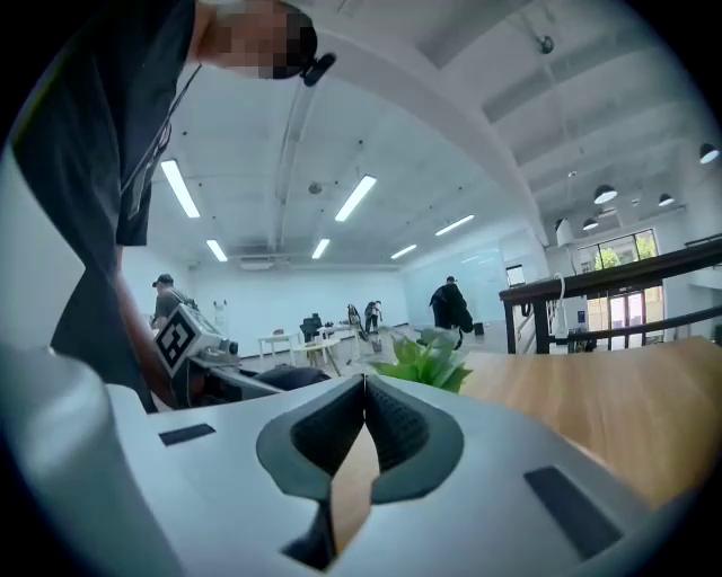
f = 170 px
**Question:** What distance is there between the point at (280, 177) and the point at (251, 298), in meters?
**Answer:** 3.522 m

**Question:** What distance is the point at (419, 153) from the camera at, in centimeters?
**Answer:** 250.6 cm

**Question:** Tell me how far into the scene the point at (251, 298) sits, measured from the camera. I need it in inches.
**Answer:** 173.1 in

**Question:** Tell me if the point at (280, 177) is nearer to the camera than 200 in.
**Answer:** yep

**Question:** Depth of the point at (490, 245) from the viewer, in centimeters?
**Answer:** 413.9 cm

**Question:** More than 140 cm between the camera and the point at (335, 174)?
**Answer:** yep

